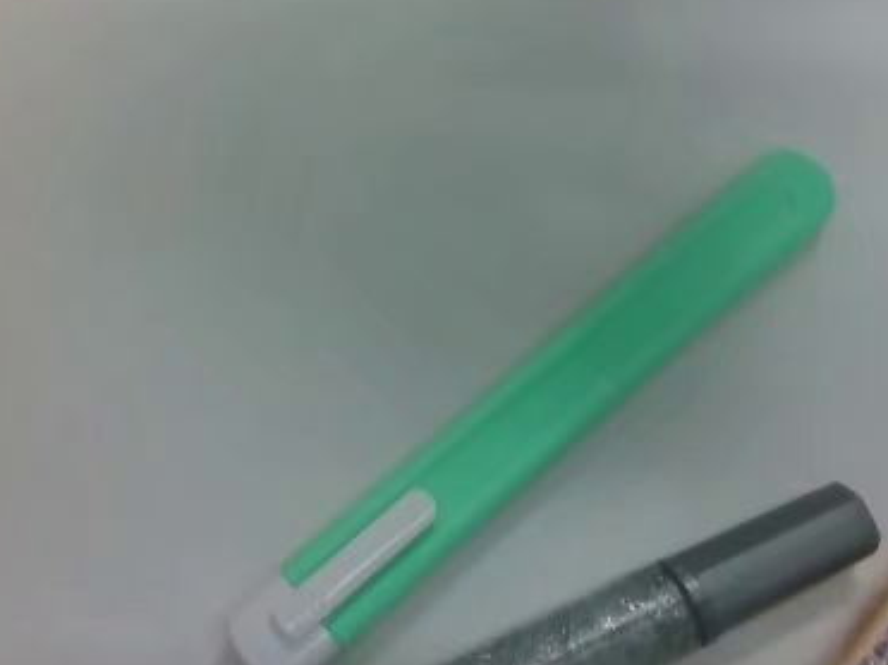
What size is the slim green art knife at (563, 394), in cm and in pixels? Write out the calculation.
Physical size ≈ 13.0 cm
Opposite edges: (246, 664), (824, 173)
Apparent size = √((824 − 246)² + (664 − 173)²) = 758 px
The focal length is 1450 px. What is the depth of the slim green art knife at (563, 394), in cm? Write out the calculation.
Depth = focal length × physical size ÷ apparent size = 1450 × 13.0 ÷ 758 = 24.9 cm
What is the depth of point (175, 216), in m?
0.263
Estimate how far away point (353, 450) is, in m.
0.249
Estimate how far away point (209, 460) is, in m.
0.248
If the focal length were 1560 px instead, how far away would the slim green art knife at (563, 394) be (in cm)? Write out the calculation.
Depth = focal length × physical size ÷ apparent size = 1560 × 13.0 ÷ 758 = 26.8 cm
